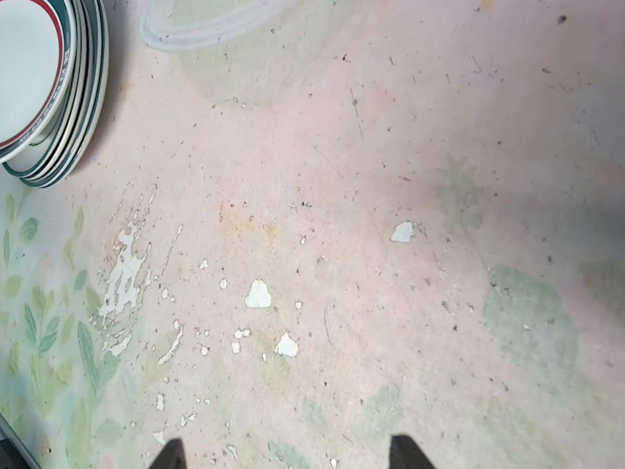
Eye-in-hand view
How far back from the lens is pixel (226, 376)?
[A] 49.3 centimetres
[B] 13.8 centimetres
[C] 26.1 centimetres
C
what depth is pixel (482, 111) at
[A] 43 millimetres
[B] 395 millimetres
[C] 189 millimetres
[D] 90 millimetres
C
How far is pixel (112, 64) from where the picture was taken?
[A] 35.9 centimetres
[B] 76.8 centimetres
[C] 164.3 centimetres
A
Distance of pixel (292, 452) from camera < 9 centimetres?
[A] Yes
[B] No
B
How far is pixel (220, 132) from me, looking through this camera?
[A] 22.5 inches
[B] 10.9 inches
B
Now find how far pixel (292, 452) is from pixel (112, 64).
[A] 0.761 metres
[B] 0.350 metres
B
